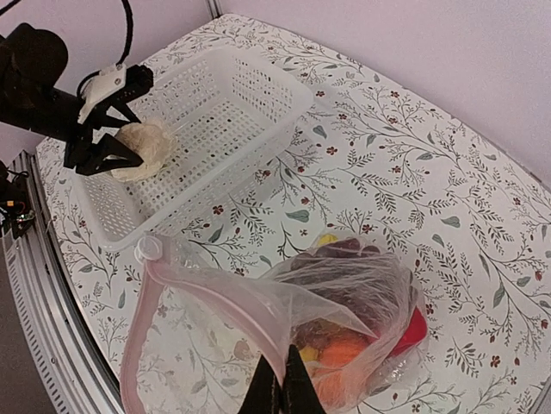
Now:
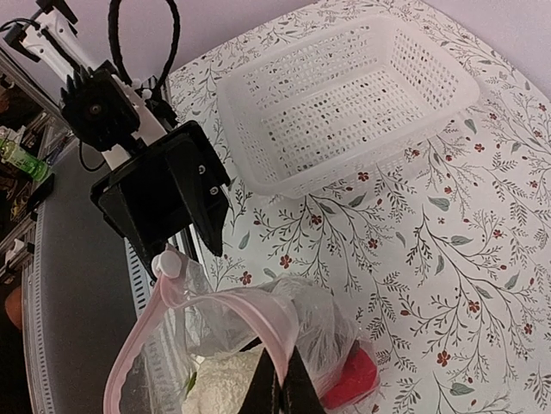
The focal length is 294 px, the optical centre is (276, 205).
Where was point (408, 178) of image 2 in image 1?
[262, 199]
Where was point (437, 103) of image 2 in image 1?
[280, 118]
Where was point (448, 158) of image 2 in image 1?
[301, 169]
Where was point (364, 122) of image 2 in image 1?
[212, 155]
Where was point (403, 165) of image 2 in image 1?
[255, 188]
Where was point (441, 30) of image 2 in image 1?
[285, 47]
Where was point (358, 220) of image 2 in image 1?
[220, 254]
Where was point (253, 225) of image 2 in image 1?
[126, 282]
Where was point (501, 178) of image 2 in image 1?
[360, 174]
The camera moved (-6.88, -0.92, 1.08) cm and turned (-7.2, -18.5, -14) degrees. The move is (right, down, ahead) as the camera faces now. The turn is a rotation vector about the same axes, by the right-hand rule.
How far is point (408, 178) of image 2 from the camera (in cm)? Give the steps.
Match in image 1: (262, 199)
Lens distortion: too large to triangulate
Depth ~ 39.9 cm
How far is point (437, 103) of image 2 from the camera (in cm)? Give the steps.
Match in image 1: (280, 118)
Lens distortion: too large to triangulate
Depth ~ 40.3 cm
